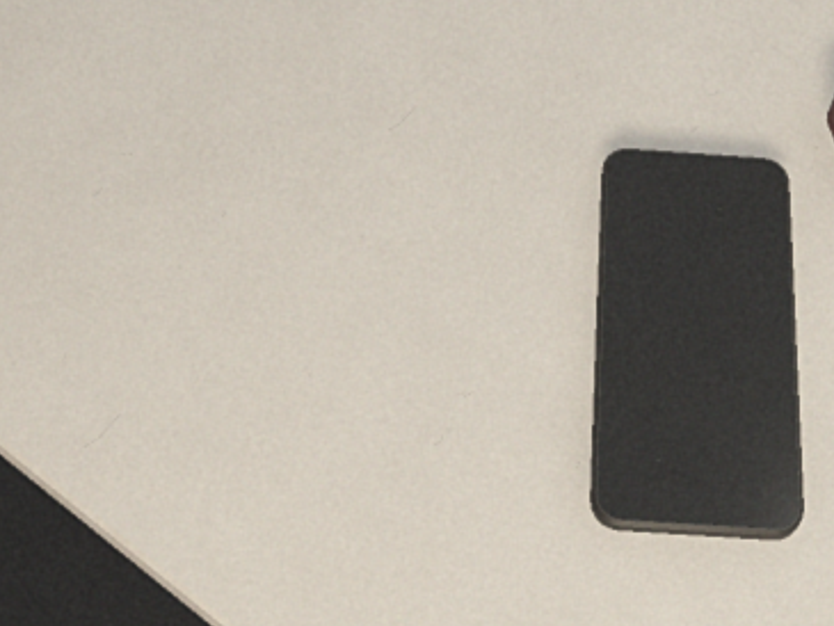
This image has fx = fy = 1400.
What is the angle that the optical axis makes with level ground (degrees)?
64
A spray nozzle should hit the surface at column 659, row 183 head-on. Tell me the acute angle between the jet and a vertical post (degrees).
0
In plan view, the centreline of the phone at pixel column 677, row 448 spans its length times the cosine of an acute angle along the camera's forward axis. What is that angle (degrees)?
9
